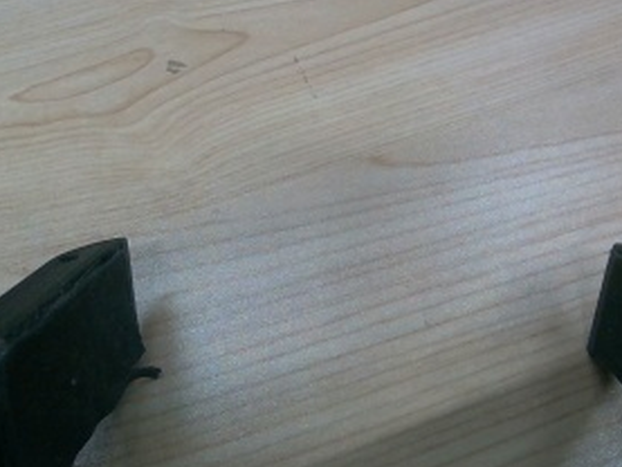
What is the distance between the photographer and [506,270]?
0.344ft

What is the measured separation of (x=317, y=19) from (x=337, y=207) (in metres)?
0.063

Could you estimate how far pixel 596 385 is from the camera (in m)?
0.090

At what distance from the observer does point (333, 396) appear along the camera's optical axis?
93 millimetres

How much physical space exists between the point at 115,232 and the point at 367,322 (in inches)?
2.33

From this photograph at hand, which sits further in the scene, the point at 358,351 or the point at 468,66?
the point at 468,66

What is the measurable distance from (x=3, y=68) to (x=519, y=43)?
14.2cm

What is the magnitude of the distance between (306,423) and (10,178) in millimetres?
90

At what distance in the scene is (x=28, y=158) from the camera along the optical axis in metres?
0.119

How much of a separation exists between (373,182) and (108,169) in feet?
0.208

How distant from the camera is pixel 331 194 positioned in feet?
0.373

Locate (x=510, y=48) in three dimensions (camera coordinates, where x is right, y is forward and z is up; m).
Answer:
(0.056, 0.135, 0.052)

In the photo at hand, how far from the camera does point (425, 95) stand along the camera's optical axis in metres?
0.128

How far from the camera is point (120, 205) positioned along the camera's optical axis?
0.113 metres

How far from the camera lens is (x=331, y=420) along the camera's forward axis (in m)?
0.091

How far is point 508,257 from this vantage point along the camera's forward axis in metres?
0.106

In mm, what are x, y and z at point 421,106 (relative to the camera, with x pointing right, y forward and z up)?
(28, 126, 33)

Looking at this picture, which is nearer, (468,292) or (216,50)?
(468,292)

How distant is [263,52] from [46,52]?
60 millimetres

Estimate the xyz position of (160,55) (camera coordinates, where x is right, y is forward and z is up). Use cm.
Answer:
(-4.1, 13.5, 4.9)

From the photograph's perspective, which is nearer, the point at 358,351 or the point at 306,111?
the point at 358,351
